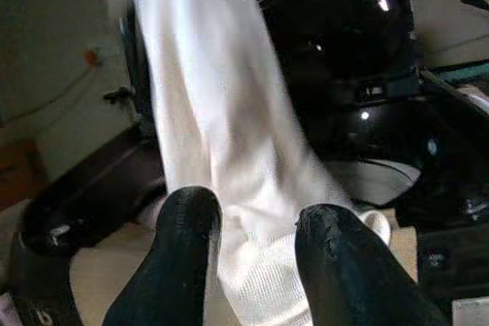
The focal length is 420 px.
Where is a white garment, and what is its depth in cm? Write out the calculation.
Location: (226, 141)
Endpoints: (164, 165), (289, 97)
Span in pixels = √((289 - 164)² + (165 - 97)²) = 142 px
Actual span ≈ 12.9 cm
Distance = focal length · actual span / span in pixels = 420 · 12.9 / 142 = 38.2 cm
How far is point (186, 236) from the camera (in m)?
0.078
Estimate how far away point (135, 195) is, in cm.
75.1
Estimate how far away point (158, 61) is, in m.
0.366
